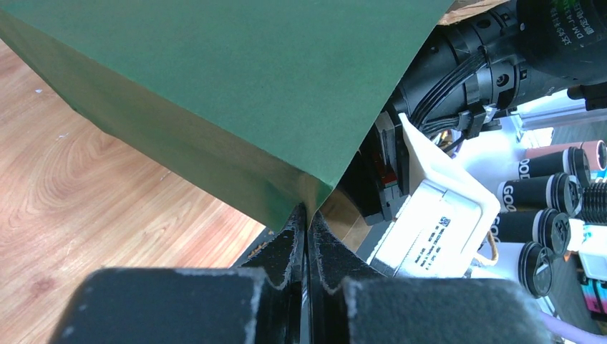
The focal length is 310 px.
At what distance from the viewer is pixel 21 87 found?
0.250m

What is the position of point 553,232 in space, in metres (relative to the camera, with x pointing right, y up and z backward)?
(0.417, -0.098, -0.521)

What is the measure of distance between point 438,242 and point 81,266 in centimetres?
29.5

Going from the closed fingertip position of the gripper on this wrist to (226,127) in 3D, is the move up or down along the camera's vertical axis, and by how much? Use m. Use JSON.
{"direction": "up", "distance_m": 0.036}

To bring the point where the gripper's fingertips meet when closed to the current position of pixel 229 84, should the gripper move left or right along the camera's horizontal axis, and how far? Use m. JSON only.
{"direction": "left", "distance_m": 0.031}

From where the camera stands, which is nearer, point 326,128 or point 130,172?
point 326,128

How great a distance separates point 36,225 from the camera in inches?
9.90

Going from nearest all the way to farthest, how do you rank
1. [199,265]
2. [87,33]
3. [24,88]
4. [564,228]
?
[87,33] → [24,88] → [199,265] → [564,228]

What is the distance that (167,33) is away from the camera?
135 mm

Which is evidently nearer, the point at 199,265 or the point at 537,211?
the point at 199,265

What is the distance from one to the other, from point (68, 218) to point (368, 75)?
0.921ft

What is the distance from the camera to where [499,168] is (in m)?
0.675

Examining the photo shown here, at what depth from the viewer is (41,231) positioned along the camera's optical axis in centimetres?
25.3

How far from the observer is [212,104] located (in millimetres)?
125

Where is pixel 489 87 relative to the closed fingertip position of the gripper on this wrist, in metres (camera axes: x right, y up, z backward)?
(0.091, 0.061, -0.002)

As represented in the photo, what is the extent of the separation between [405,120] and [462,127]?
0.180 ft

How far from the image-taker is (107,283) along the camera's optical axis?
33 mm

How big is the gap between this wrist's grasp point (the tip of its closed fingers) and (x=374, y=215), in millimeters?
60

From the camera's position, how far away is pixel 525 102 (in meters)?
0.161

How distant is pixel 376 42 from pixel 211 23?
7.2 cm

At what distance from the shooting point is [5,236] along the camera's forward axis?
0.241 m

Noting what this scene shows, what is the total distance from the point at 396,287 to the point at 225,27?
13.4cm

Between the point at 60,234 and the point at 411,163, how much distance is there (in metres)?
0.291

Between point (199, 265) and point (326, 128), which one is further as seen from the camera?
point (199, 265)

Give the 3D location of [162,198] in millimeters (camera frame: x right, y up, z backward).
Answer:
(-145, -23, -305)

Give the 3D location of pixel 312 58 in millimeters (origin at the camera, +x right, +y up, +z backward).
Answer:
(1, 48, -127)

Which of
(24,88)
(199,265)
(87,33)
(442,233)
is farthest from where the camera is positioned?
(199,265)
